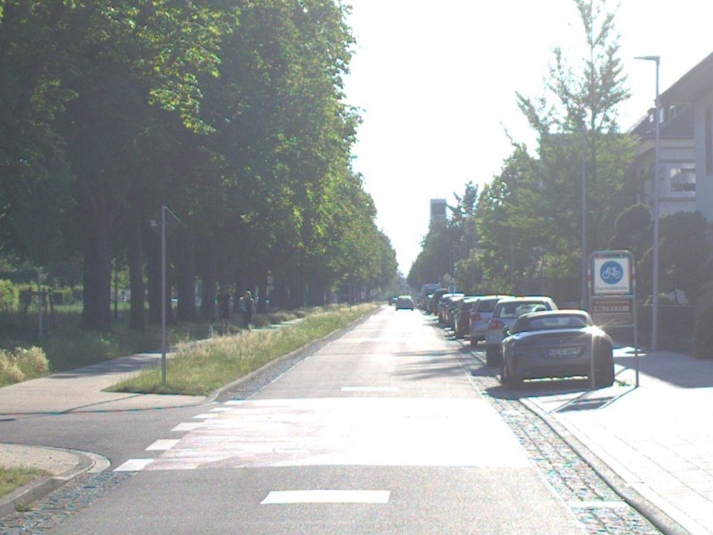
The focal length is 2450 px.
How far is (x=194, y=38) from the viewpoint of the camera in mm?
48906

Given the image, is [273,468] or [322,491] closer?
[322,491]

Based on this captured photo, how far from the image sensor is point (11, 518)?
1791 centimetres

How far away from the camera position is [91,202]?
70524mm

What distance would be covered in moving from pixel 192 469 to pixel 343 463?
1404 millimetres

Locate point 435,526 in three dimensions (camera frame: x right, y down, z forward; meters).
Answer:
(0.54, 1.75, 16.60)

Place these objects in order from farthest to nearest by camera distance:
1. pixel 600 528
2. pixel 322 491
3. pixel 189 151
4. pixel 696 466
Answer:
pixel 189 151
pixel 696 466
pixel 322 491
pixel 600 528

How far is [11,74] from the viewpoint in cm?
4975

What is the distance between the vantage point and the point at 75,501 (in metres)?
19.5

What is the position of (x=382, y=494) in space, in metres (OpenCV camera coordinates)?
(0.20, 1.77, 19.24)

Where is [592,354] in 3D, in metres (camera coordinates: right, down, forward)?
(4.02, 1.47, 41.67)

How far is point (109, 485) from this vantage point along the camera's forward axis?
68.5 feet

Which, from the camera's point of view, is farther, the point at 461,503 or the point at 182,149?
the point at 182,149

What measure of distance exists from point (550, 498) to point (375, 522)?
8.51 ft

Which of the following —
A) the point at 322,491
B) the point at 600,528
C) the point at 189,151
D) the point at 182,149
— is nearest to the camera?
the point at 600,528

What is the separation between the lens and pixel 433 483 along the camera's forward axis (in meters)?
20.5

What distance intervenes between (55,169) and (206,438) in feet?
83.0

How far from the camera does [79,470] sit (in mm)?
21730

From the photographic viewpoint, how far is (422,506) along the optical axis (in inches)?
714

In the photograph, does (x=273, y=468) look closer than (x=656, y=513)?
No

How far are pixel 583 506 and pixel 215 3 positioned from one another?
30.8 m

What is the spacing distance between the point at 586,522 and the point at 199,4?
33.8 metres

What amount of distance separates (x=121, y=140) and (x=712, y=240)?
633 inches
